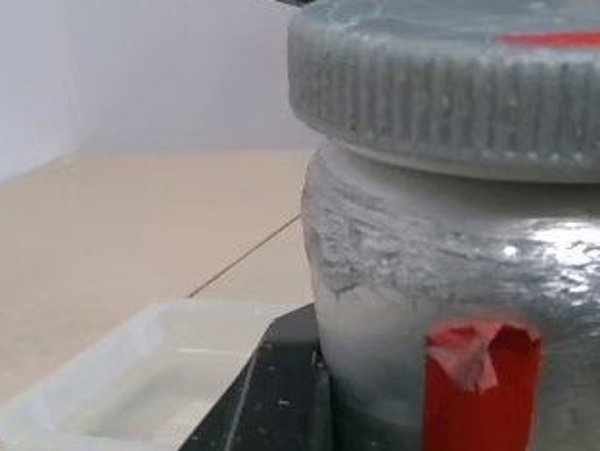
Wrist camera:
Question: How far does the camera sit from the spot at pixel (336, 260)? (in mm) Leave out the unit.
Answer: 68

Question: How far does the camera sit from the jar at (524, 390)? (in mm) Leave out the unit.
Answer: 59

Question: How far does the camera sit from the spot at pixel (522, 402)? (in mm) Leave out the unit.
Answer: 59

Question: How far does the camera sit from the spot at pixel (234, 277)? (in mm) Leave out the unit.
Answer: 473

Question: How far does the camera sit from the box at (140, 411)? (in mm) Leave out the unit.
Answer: 327

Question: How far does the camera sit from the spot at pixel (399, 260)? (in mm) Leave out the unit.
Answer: 62

